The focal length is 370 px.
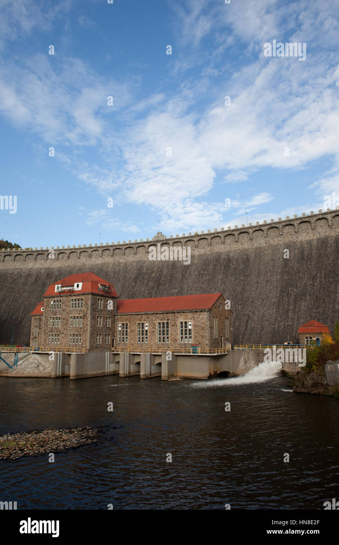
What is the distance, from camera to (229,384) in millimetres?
37281

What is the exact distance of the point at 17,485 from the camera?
46.9ft

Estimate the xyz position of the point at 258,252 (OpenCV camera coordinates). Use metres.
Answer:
(15.71, -3.56, 64.69)

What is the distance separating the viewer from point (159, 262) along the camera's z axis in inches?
2995

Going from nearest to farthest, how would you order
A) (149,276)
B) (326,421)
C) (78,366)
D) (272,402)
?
(326,421) → (272,402) → (78,366) → (149,276)

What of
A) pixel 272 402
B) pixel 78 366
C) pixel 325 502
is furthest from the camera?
pixel 78 366

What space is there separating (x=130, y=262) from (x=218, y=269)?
2108cm

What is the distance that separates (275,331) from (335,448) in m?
36.0

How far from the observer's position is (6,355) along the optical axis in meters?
48.0

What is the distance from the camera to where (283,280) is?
190 ft

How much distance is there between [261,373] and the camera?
142 feet

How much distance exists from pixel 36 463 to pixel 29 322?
6212 centimetres

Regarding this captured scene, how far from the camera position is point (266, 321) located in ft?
180

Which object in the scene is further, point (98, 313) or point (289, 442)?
point (98, 313)

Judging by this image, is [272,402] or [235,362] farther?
[235,362]

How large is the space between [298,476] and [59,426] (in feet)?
45.8

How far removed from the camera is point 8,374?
4653 cm

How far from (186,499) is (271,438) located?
8197 mm

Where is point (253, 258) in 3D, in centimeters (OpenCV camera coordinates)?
(1476, -237, 6444)

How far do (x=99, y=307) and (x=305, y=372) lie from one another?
26.3m

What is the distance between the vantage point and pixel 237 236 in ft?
224

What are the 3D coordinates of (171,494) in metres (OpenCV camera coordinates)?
(0.06, 8.14, 13.46)

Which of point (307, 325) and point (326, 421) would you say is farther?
point (307, 325)
